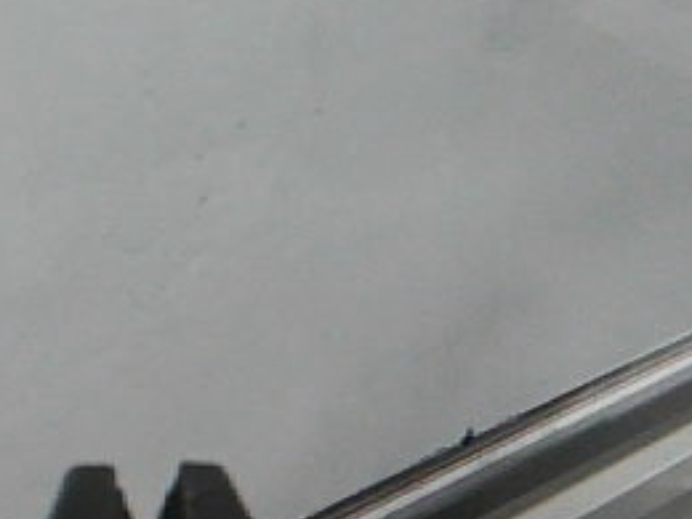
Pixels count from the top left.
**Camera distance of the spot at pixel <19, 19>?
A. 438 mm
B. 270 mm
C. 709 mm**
B

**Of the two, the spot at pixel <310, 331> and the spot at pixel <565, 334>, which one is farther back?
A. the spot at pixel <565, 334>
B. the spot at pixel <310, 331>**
A

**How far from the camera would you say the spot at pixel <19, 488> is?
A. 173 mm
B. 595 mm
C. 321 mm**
C

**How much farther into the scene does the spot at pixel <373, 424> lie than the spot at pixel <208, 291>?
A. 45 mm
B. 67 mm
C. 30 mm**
B

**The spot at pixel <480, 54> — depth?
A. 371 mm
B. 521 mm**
A

